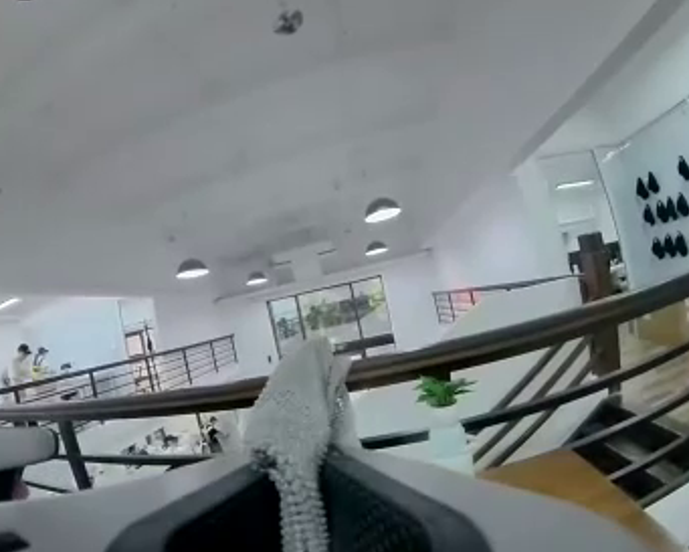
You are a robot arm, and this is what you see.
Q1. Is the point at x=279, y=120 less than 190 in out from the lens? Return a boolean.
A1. true

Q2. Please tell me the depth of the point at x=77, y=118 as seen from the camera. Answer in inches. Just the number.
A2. 83.3

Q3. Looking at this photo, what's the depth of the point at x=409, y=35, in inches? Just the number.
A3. 101.4

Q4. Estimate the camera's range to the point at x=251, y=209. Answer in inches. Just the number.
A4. 184.4

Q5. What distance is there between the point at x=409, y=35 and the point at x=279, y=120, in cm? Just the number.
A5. 163.4

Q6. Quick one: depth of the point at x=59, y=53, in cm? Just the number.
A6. 149.3

